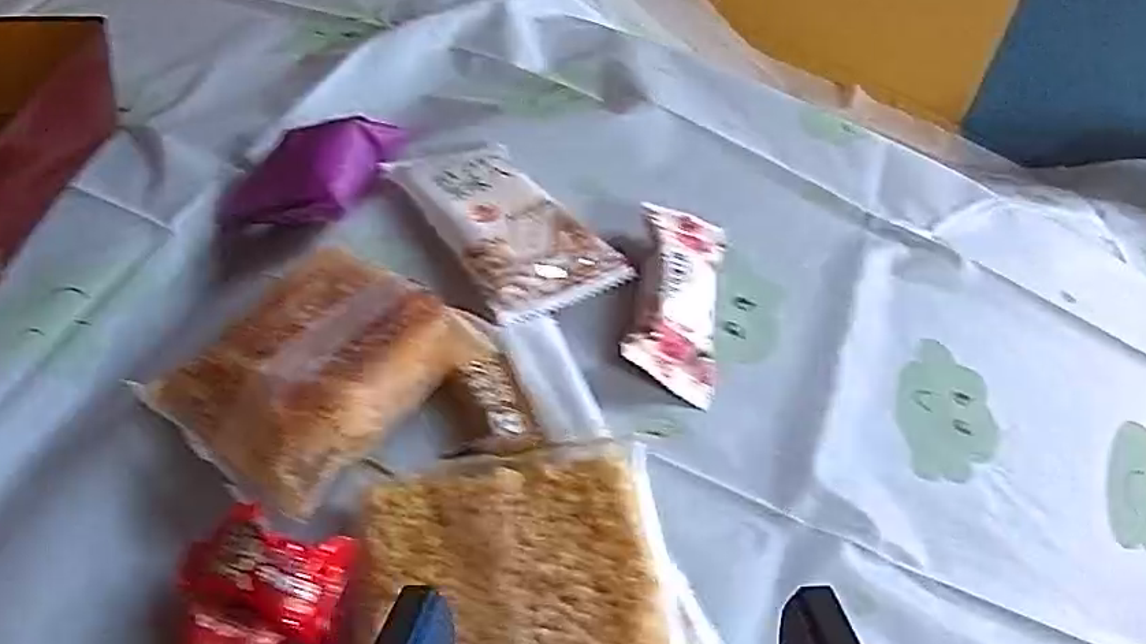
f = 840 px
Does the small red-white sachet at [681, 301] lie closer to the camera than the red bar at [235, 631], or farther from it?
farther

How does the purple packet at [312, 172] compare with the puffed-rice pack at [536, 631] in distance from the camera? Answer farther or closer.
farther

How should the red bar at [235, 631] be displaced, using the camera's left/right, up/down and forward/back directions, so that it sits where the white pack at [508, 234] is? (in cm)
right by 5.2 centimetres; up by 10.9 centimetres; forward by 10.6 centimetres

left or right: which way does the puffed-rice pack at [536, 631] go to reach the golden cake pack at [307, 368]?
left

